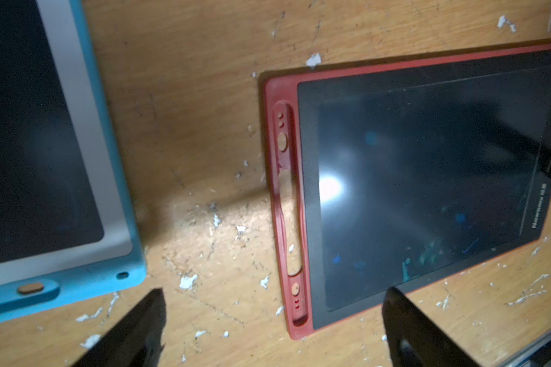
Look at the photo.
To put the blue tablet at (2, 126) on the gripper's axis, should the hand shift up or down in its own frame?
up
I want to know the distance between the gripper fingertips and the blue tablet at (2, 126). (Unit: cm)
11.0
